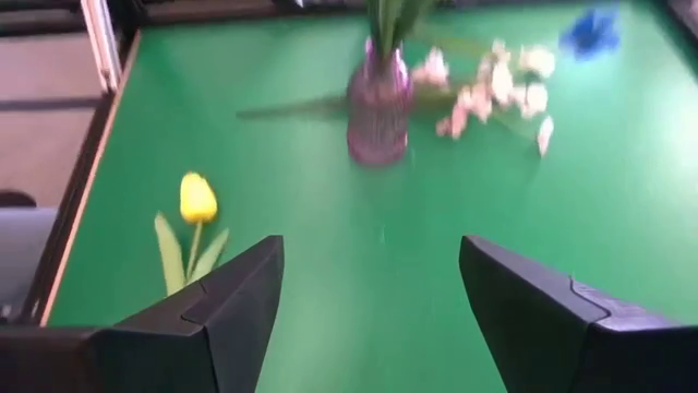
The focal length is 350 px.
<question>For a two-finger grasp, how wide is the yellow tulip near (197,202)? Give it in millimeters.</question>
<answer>30 mm</answer>
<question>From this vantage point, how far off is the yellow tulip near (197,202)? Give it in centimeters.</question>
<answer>32.7 cm</answer>
